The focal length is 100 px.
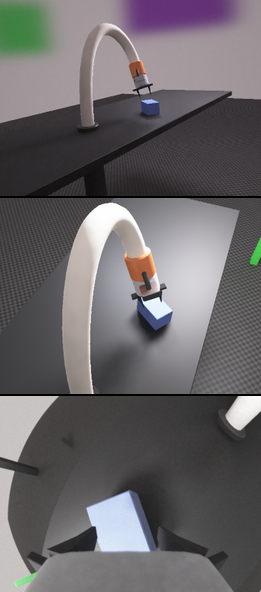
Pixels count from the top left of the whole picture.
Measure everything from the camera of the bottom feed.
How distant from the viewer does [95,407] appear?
1.215m

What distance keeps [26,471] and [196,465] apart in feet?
7.455

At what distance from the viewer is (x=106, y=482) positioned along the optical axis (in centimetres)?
18.0

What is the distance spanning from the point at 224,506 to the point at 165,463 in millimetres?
138

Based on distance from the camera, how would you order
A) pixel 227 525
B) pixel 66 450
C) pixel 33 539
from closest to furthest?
pixel 227 525 → pixel 66 450 → pixel 33 539

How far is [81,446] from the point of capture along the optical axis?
1.172 meters

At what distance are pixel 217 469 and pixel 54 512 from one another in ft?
1.222

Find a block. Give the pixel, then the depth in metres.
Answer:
(121, 524), 0.109 metres

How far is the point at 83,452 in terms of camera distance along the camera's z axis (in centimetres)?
115.3

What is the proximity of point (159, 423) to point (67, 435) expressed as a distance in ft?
5.880

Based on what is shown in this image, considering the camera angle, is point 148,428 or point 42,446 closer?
point 148,428

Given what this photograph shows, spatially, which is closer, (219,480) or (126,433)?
(219,480)

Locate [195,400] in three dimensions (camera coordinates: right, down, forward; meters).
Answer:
(0.169, -0.244, 0.149)

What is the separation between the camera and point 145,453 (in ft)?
0.553

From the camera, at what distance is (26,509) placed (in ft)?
4.892

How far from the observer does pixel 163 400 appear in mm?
168

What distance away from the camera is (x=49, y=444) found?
1396mm

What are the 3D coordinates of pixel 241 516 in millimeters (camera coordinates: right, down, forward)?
(224, 45, 116)
